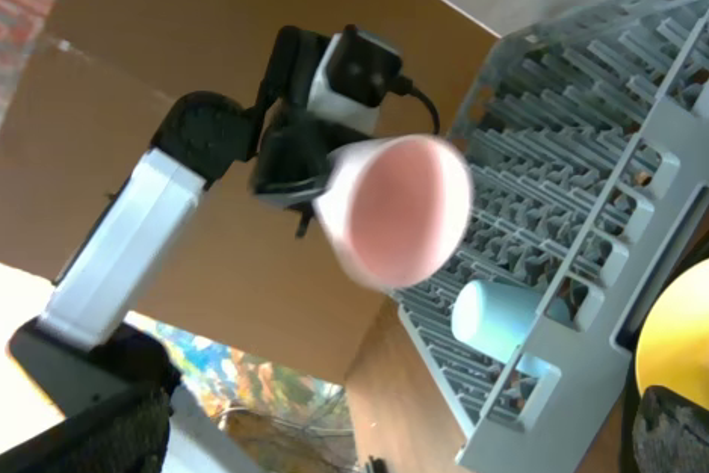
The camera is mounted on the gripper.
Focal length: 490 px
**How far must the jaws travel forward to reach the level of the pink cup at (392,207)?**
Roughly 21.2 centimetres.

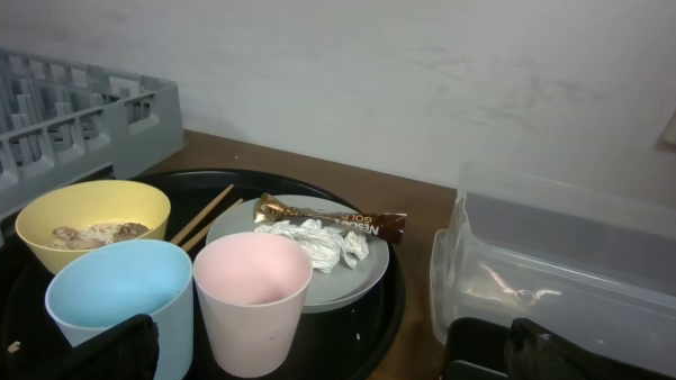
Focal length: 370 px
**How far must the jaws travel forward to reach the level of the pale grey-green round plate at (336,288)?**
Roughly 21.6 centimetres.

